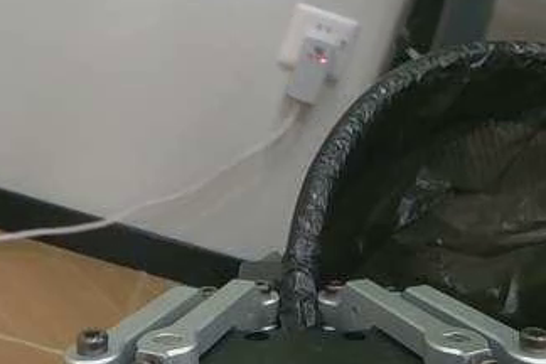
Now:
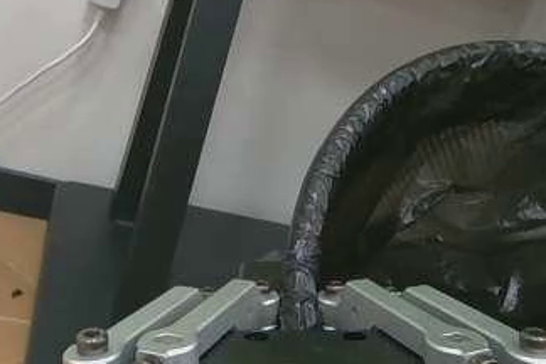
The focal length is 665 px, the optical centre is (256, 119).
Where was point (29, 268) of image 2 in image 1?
hidden
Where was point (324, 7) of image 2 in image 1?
hidden
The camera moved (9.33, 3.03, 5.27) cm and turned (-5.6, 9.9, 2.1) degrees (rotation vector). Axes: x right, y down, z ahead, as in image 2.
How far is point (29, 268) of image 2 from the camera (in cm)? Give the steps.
Match in image 1: hidden, so can't triangulate
Depth by eye ~ 80.8 cm
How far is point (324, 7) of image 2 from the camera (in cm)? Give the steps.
Match in image 1: hidden, so can't triangulate
Depth by eye ~ 89.7 cm
